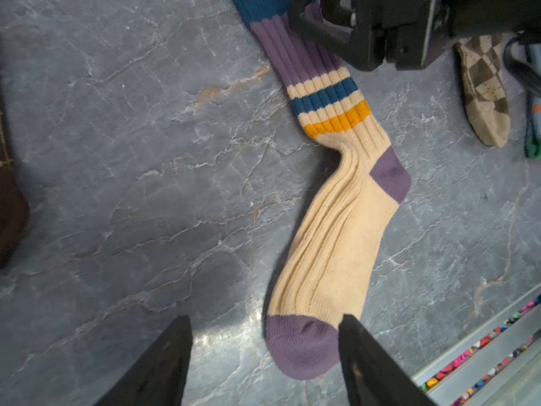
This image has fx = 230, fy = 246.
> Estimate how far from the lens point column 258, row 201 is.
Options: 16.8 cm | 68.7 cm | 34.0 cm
16.8 cm
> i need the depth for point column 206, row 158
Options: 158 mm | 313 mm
158 mm
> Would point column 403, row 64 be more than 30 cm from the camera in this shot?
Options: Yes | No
No
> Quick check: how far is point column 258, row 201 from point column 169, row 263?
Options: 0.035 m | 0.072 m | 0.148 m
0.072 m
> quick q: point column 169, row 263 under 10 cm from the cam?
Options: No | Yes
No
